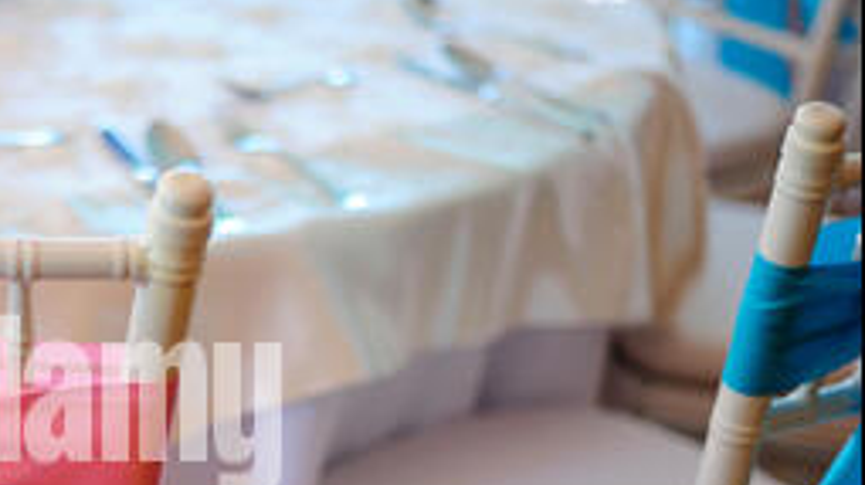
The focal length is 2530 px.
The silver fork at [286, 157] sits 1.91 m from the camera.
